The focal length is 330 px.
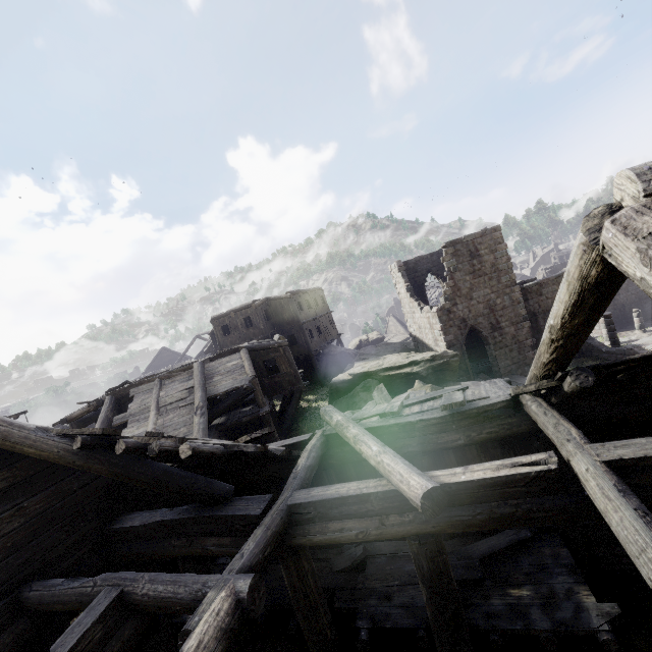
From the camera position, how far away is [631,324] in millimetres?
32031

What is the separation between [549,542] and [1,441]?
10339 millimetres

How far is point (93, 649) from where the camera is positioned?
13.7ft

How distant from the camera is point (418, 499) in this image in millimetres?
4297

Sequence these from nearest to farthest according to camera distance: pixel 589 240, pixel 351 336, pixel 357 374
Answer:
pixel 589 240 < pixel 357 374 < pixel 351 336

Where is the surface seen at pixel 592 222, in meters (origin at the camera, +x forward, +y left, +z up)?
(2.58, -2.11, 0.82)

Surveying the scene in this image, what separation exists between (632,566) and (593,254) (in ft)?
26.1

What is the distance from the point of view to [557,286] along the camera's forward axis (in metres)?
23.3

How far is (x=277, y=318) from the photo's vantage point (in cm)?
2908

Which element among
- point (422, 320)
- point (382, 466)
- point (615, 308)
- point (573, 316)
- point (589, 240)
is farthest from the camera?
point (615, 308)

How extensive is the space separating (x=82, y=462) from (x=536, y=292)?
1039 inches

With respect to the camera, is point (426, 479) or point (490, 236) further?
point (490, 236)

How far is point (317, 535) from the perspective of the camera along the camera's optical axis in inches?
213

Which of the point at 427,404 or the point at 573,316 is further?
the point at 427,404

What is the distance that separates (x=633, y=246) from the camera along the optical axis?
2104 millimetres

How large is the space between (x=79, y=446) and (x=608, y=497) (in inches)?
293

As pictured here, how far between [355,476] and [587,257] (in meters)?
6.99

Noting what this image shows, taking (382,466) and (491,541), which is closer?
(382,466)

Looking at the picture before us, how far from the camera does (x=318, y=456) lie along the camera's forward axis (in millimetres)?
7191

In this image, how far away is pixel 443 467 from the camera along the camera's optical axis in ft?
24.3

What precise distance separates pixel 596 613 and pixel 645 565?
12.3ft

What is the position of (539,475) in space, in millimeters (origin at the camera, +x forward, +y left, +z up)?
(4375, -2864, -2003)

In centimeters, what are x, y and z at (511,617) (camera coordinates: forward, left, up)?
(555, -316, -497)
